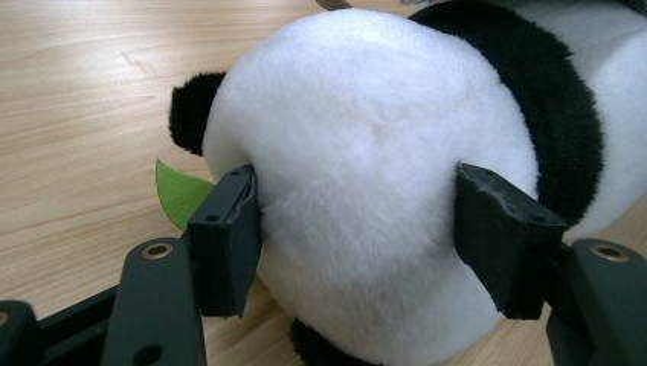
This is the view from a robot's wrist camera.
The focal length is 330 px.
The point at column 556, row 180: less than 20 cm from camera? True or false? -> true
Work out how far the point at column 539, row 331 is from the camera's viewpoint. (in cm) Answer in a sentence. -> The depth at the point at column 539, row 331 is 18.3 cm.
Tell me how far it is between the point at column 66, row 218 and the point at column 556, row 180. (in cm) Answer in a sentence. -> The real-world distance between the point at column 66, row 218 and the point at column 556, row 180 is approximately 20.0 cm.
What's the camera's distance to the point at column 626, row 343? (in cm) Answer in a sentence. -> The depth at the point at column 626, row 343 is 4.3 cm.
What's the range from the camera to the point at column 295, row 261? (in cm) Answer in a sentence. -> The point at column 295, row 261 is at a depth of 9.5 cm.
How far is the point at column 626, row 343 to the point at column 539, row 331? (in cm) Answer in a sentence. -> The 3D distance between the point at column 626, row 343 and the point at column 539, row 331 comes to 17.3 cm.
